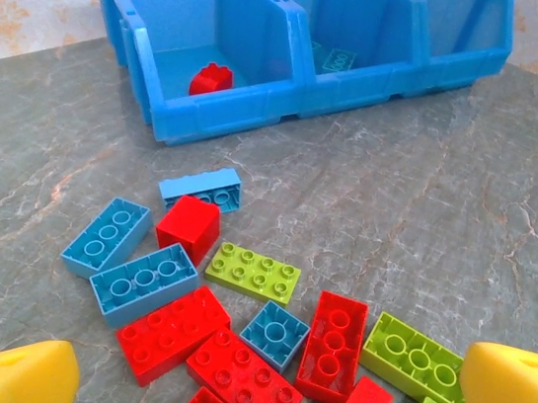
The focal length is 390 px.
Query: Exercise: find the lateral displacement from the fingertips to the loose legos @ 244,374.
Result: 1.4 cm to the left, approximately.
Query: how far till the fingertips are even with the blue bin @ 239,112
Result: 31.0 cm more.
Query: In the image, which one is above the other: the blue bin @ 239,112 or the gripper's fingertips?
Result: The blue bin @ 239,112 appears above the gripper's fingertips in the image.
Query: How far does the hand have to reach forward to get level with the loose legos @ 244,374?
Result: Roughly 8.9 cm.
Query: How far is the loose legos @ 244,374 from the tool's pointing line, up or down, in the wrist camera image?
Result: 10.4 cm down relative to the gripper axis.
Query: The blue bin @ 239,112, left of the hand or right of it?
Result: The blue bin @ 239,112? left.
